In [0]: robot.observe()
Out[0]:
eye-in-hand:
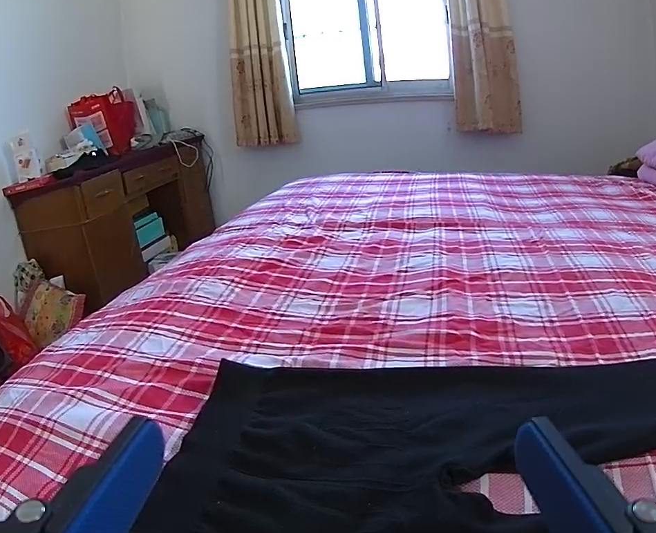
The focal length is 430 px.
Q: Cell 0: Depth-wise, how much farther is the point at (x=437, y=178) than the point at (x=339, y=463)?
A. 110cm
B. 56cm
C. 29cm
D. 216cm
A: A
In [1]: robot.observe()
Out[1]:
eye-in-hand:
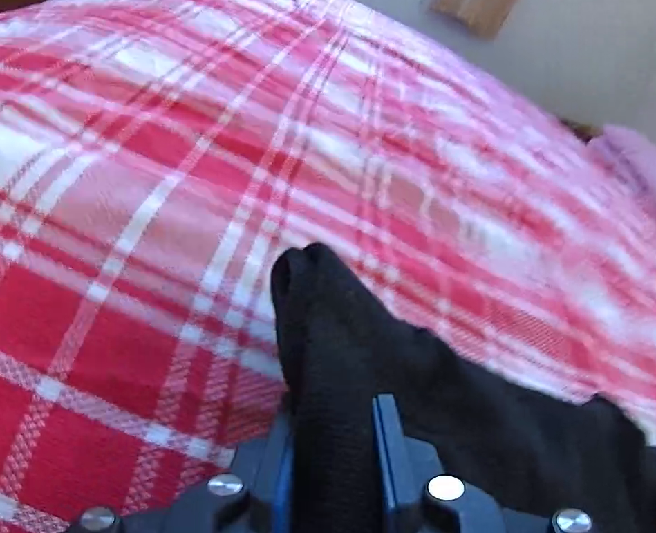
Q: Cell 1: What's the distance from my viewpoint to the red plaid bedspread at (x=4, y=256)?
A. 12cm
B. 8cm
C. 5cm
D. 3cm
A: A
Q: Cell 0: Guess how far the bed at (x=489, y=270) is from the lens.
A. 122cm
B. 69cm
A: B
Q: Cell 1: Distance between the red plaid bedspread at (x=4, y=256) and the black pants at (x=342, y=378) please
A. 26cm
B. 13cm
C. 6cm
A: B
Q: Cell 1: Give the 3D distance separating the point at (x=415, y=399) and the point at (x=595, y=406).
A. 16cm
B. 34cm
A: A
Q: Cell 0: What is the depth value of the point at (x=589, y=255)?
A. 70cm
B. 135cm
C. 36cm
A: A
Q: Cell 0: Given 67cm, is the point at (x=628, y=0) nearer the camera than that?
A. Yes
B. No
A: B
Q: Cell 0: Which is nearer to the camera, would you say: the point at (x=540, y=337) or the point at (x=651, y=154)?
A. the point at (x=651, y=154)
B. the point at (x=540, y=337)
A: B
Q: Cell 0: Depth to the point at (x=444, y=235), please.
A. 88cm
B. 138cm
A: A
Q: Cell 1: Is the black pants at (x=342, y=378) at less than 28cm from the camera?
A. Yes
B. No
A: A
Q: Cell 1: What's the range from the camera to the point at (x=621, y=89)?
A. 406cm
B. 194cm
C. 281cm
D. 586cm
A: B
